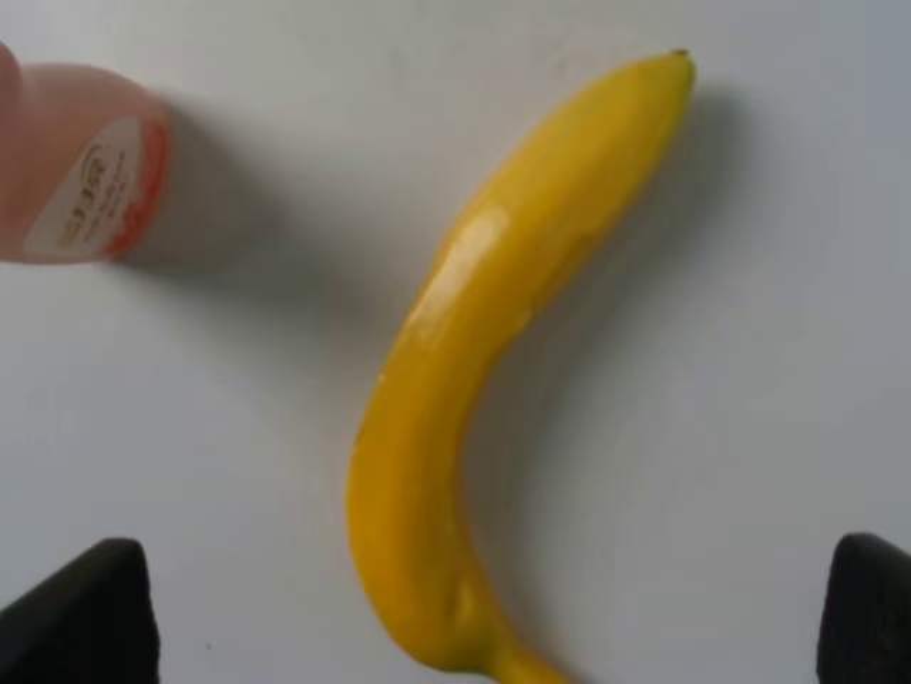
**Sweeping your eyes across from the left edge, would the pink bottle @ (73,166) be seen before or after the midpoint?
[1] after [2] before**
[2] before

**After trading the spots of the banana and the pink bottle @ (73,166), which way would the pink bottle @ (73,166) have moved in the picture, right or left?
[1] left [2] right**
[2] right

